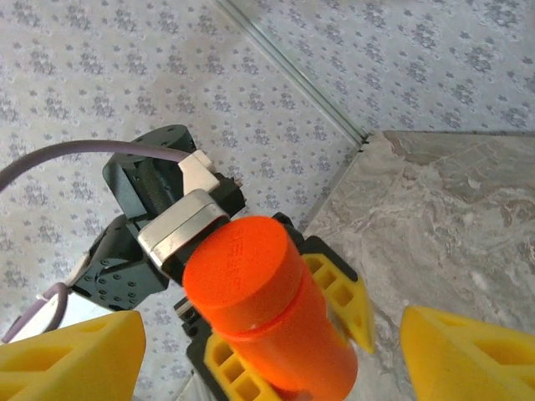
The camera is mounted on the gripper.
In a straight line, how far is the orange pill bottle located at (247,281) from the fingertips? Answer in millimetres.
Something like 33 millimetres.
